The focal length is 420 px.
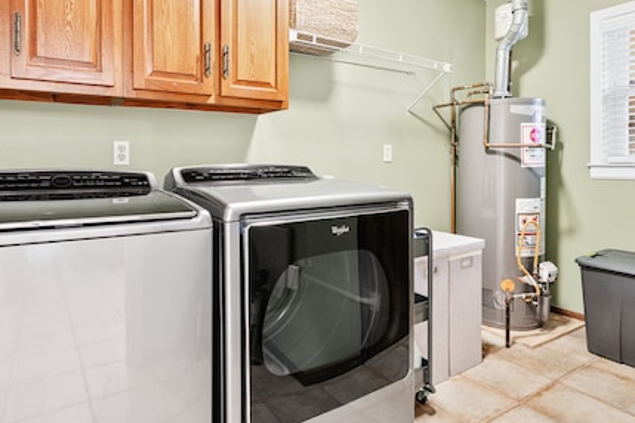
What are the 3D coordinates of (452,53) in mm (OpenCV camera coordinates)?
(1041, -1251, 3339)

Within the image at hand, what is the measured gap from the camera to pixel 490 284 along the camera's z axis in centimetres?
314

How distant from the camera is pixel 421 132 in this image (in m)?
3.21

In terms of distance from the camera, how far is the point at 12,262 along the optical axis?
0.94m

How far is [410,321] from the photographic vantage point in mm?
1763

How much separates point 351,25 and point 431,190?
4.82 feet

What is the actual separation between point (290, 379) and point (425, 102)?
7.99 feet

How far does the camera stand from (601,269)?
2.74 metres

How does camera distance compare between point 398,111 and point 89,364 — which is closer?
point 89,364

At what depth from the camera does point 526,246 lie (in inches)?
120

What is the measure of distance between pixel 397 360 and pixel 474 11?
2.99 metres

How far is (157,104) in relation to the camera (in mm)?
1895

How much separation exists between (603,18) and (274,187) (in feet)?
9.11

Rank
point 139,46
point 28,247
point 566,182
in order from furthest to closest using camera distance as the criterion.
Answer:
point 566,182 > point 139,46 > point 28,247

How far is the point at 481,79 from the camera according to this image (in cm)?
358

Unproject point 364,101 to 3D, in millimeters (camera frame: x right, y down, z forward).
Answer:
(309, -757, 2839)

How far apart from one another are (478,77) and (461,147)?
2.51 feet

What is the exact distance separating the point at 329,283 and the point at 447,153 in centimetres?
227

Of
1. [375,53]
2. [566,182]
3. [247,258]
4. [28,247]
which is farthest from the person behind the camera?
[566,182]

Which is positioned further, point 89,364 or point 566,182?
point 566,182

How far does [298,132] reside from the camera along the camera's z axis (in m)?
2.51

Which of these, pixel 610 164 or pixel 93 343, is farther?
pixel 610 164

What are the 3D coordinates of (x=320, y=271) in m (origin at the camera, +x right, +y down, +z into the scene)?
(0.00, 0.20, 1.46)
